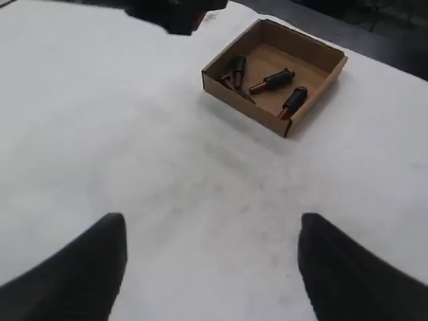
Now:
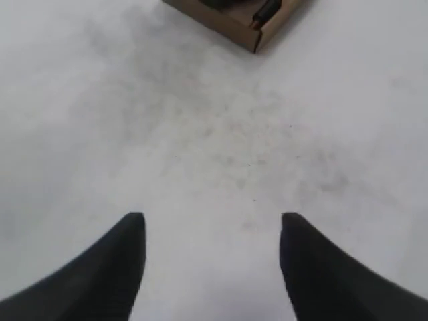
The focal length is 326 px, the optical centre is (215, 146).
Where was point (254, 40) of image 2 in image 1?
[284, 127]
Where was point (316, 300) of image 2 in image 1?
on the gripper
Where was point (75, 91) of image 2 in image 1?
[130, 170]
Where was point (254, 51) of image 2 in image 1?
[284, 136]
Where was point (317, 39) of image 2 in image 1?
[341, 125]
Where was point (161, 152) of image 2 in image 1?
[203, 228]
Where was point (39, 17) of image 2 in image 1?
[102, 106]
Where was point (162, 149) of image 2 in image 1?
[204, 224]
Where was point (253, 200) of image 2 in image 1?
[288, 277]
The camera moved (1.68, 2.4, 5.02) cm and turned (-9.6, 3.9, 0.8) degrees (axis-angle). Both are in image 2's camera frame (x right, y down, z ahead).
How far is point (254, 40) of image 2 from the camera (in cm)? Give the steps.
Match in image 1: (284, 127)
Lens distortion: small
Without the rotation = (284, 127) rotated by (9.6, -3.9, -0.8) degrees = (262, 71)
Disparity in y = 71 - 40 = 31 px
Pixels from centre = 71 - 146 = -75 px
Depth = (focal length * move down - pixels from centre * move ahead) / disparity = (326 * 2.4 - (-75) * 5.02) / 31 = (782.4 - (-376.5)) / 31 = 1158.9 / 31 = 37.4 cm
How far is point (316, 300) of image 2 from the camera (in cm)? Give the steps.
Match in image 1: it moves with the camera, so can't triangulate
Depth by eye ~ 8.7 cm
